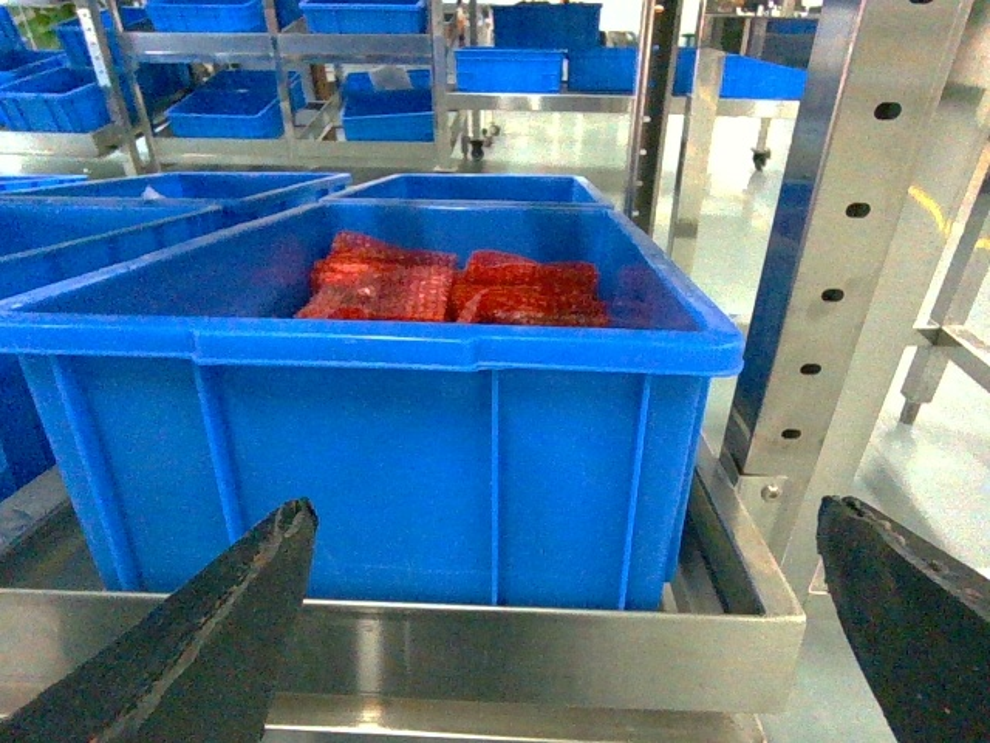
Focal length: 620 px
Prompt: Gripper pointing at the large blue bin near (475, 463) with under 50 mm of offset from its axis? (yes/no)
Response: No

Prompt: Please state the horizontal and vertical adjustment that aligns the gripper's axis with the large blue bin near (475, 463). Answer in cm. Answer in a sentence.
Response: Aligning the claw with the large blue bin near (475, 463) in the gripper's own frame takes 2.5 cm left and 10.9 cm down.

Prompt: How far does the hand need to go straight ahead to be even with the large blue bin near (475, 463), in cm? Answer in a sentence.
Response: Along the tool axis, the large blue bin near (475, 463) sits beyond the tool tip by 15.9 cm.

